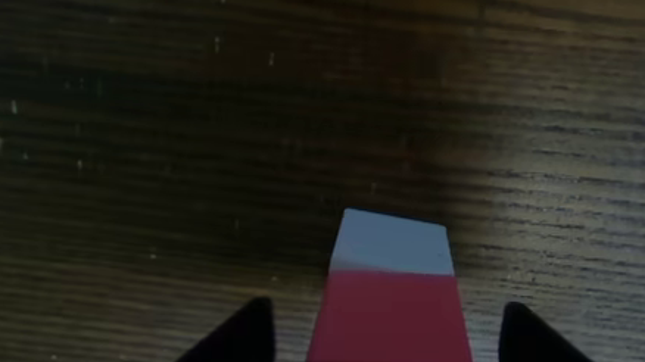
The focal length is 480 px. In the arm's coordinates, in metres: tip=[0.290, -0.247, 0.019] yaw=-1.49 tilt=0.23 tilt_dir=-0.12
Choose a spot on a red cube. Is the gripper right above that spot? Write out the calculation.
Red cube: pixel (390, 352)
Spot straight below the gripper: (382, 330)
Offset right in the image ≈ 0.002 m
Offset up in the image ≈ 0.010 m (measured parallel to the ground, though from here the point appears below the landing spot)
Image right, in the arm's axes = (cos(yaw), sin(yaw)) = (cos(-1.49), sin(-1.49)) = (0.081, -0.997)
Image up, in the arm's axes = (-sin(yaw), cos(yaw)) = (0.997, 0.081)
Move = offset right × image right + offset up × image up = 0.002 × (0.081, -0.997) + 0.010 × (0.997, 0.081) = (0.010, -0.001) m
Target = tip + move = (0.290, -0.247) + (0.010, -0.001) = (0.300, -0.248) m
Distance to move = √(0.010² + (-0.001)²) = 0.010 m
Lined up (within 0.02 m)? 0.010 < 0.02, so yes
